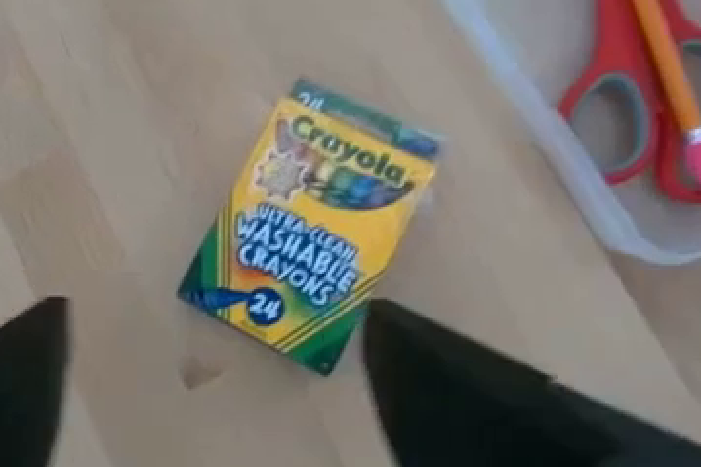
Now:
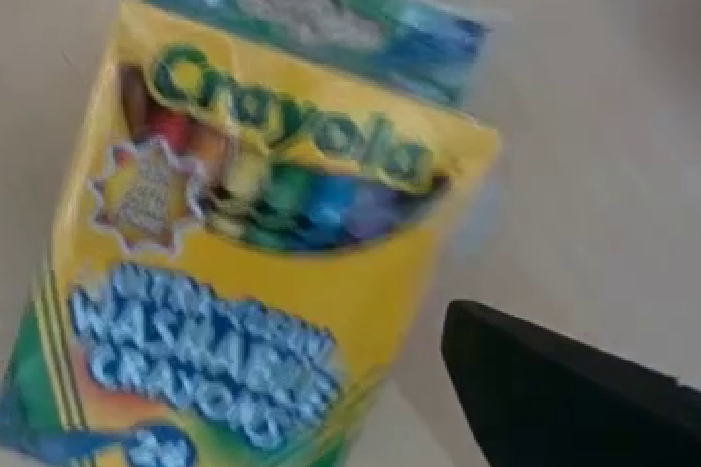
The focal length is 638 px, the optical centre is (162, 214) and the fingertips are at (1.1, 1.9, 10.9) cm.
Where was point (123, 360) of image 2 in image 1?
[256, 252]
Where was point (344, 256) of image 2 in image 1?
[365, 211]
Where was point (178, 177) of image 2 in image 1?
[296, 168]
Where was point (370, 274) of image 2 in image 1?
[377, 221]
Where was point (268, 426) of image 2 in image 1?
[321, 294]
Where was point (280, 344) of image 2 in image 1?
[333, 251]
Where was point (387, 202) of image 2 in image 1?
[385, 190]
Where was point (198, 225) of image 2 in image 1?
[301, 190]
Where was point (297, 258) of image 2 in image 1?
[344, 210]
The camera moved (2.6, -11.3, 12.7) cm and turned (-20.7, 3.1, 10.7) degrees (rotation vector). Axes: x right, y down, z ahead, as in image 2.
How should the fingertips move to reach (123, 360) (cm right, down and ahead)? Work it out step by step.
Same point in image 1: (256, 252)
Lens distortion: small
Without the rotation = (256, 252) rotated by (20.7, -3.1, -10.7) degrees = (208, 1)
Disparity in y = 1 - 360 = -359 px
Pixels from centre = 1 - 214 = -213 px
Depth = (focal length * move down - pixels from centre * move ahead) / disparity = (638 * (-11.3) - (-213) * 12.7) / (-359) = (-7209.4 - (-2705.1)) / (-359) = -4504.3 / (-359) = 12.5 cm
Right of the camera = (x - centre x) * depth / focal length = (123 - 162) * 12.5 / 638 = -0.8 cm
Down from the camera = (y - centre y) * depth / focal length = (360 - 214) * 12.5 / 638 = 2.9 cm
From the fingertips = (right, down, depth) - fingertips = (-0.8, 2.9, 12.5) - (1.1, 1.9, 10.9) = (-1.9, 1.0, 1.6) cm
Is that point where the fingertips would close? maybe
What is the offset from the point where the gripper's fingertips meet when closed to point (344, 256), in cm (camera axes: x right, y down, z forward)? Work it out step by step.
Same point in image 1: (365, 211)
Lens distortion: small
Without the rotation = (365, 211) rotated by (20.7, -3.1, -10.7) degrees = (315, -66)
Disparity in y = -66 - 256 = -322 px
Pixels from centre = -66 - 214 = -280 px
Depth = (focal length * move down - pixels from centre * move ahead) / disparity = (638 * (-11.3) - (-280) * 12.7) / (-322) = (-7209.4 - (-3556)) / (-322) = -3653.4 / (-322) = 11.3 cm
Right of the camera = (x - centre x) * depth / focal length = (344 - 162) * 11.3 / 638 = 3.2 cm
Down from the camera = (y - centre y) * depth / focal length = (256 - 214) * 11.3 / 638 = 0.7 cm
From the fingertips = (right, down, depth) - fingertips = (3.2, 0.7, 11.3) - (1.1, 1.9, 10.9) = (2.1, -1.2, 0.4) cm
Is that point where the fingertips would close? maybe
